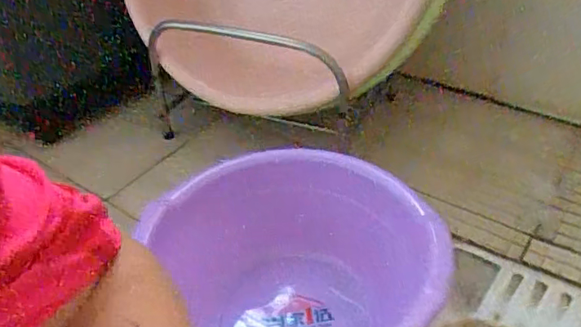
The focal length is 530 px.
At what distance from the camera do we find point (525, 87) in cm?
90.5

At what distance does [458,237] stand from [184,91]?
0.486 metres

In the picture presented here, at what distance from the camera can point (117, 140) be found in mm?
951

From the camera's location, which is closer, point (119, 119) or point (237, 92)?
point (237, 92)

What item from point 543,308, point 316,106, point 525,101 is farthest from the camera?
point 525,101

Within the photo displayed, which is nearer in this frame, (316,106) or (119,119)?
(316,106)

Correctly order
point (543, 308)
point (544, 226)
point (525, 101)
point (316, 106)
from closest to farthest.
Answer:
1. point (543, 308)
2. point (544, 226)
3. point (316, 106)
4. point (525, 101)

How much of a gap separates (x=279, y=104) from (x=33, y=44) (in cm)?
39.6

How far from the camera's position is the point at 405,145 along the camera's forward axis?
37.72 inches

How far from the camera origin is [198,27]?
2.465 ft

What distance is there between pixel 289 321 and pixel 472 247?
272 millimetres

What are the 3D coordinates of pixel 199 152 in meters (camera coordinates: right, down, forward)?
(-0.159, -0.019, 0.932)

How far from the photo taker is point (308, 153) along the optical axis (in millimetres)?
678

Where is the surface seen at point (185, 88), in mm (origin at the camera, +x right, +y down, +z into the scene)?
(-173, -123, 878)

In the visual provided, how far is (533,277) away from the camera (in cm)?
69.7

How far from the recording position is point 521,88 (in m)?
0.907

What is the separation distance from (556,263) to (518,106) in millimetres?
323

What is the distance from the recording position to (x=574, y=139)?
2.840 feet

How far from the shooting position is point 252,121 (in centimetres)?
89.8

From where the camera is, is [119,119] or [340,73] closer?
[340,73]

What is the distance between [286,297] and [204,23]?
395 millimetres

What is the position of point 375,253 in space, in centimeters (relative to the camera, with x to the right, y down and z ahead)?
(11.2, 11.7, 69.7)

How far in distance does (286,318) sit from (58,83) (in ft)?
1.803
